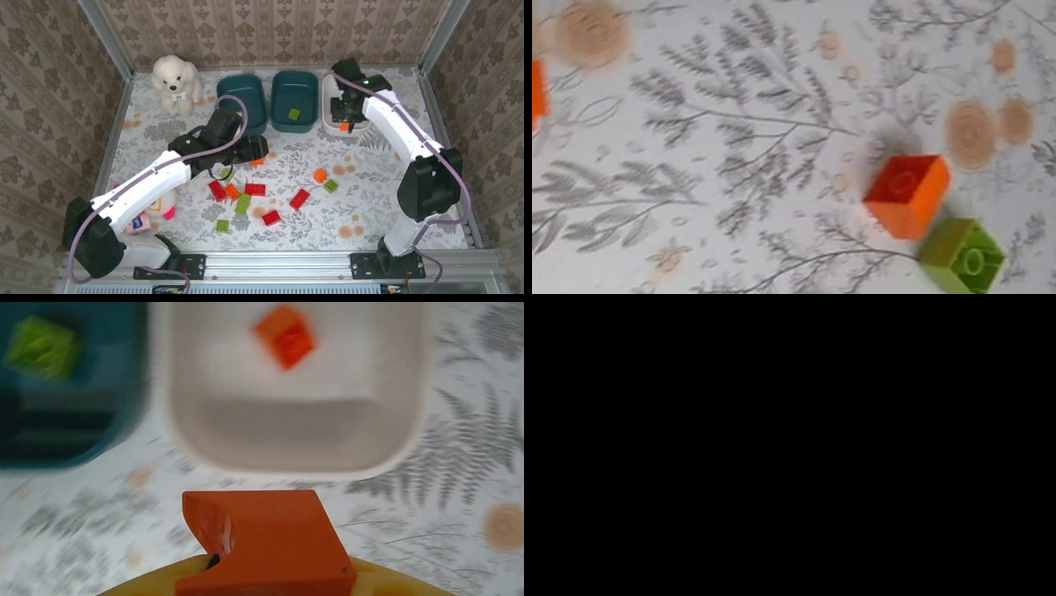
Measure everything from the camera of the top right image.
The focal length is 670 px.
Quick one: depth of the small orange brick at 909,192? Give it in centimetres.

roughly 31.4 centimetres

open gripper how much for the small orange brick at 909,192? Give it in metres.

roughly 0.034 metres

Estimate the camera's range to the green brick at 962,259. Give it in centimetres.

roughly 33.1 centimetres

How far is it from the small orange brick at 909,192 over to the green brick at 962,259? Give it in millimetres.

roughly 50 millimetres

